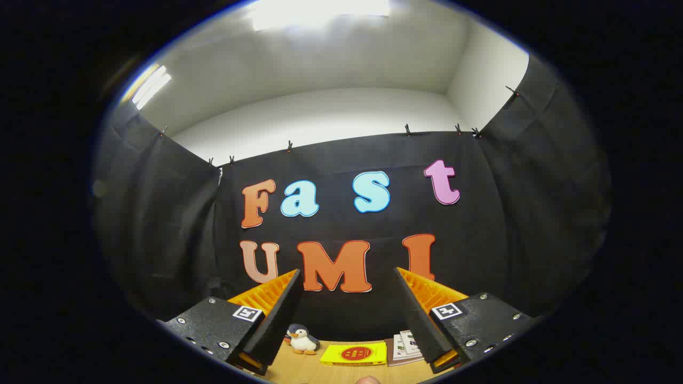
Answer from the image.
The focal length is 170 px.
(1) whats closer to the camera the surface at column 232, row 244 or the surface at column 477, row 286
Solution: surface at column 477, row 286
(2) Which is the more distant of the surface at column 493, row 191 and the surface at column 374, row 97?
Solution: surface at column 374, row 97
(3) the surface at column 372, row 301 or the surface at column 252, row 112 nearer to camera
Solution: surface at column 372, row 301
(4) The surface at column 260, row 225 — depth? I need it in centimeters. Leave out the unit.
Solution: 89.8
